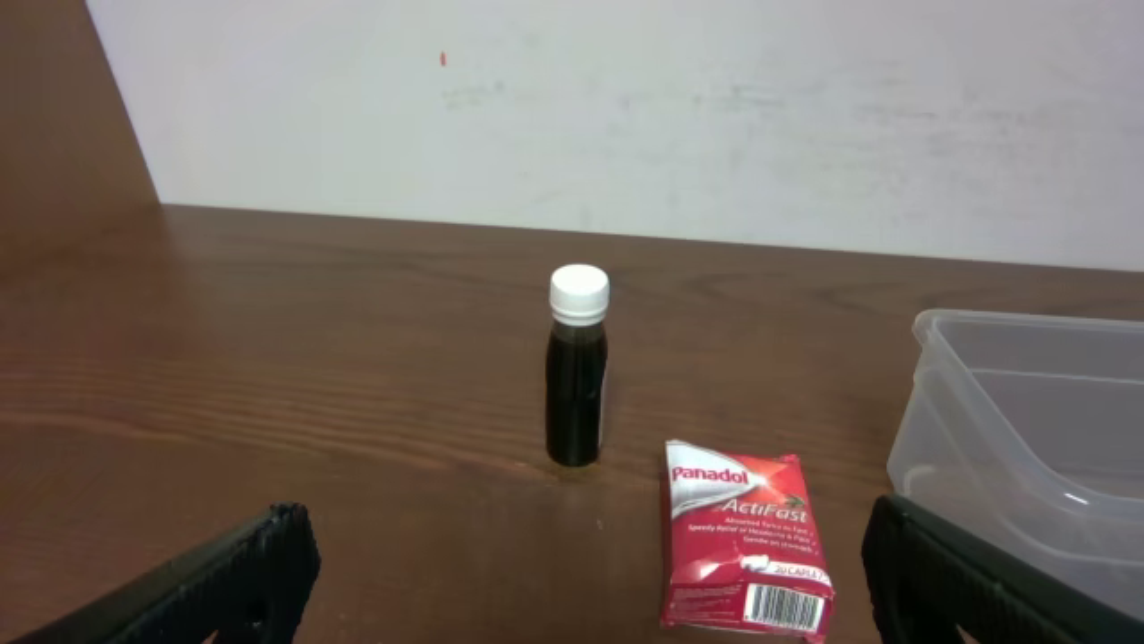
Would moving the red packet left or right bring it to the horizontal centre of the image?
left
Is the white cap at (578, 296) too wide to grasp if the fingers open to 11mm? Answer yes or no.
yes
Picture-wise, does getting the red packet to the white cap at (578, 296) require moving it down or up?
up
